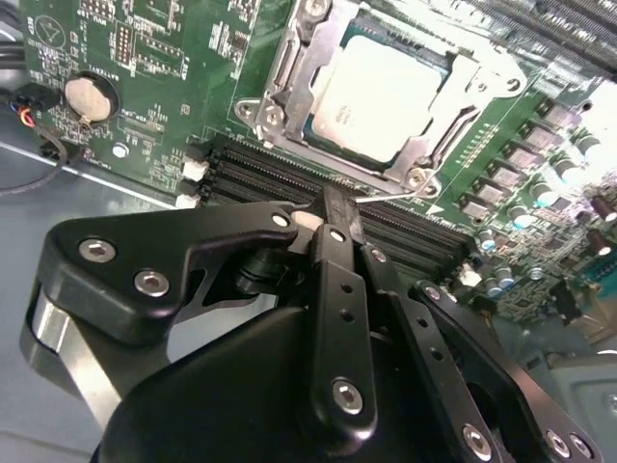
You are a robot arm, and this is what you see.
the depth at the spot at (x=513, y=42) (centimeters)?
14.0 centimeters

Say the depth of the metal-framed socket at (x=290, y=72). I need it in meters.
0.152 meters

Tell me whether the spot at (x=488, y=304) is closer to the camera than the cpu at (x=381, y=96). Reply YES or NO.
NO

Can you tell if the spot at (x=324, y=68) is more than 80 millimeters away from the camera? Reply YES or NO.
YES

